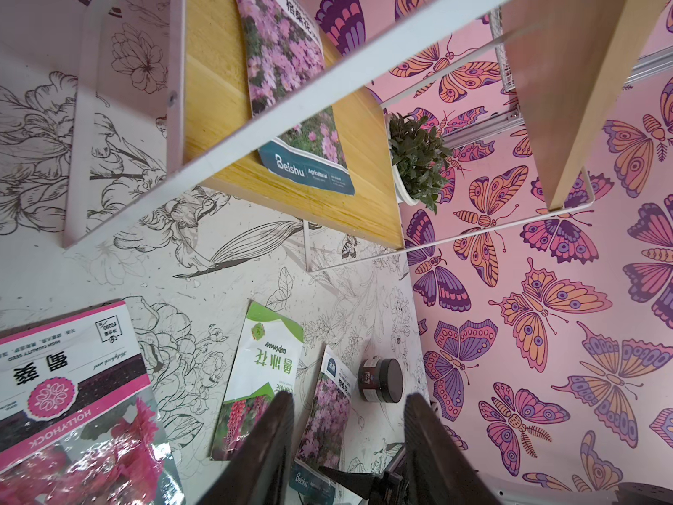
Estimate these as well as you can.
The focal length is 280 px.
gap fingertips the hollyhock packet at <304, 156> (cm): 15.9
